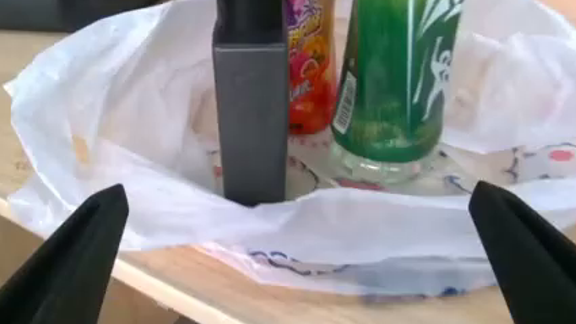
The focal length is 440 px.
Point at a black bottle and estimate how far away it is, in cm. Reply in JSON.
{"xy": [251, 46], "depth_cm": 19.1}
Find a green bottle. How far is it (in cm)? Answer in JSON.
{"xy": [408, 3], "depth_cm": 21.3}
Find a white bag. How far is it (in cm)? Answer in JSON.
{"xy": [546, 129], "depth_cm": 25.8}
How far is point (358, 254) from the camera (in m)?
0.205
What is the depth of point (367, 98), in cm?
24.7
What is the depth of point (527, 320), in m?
0.099
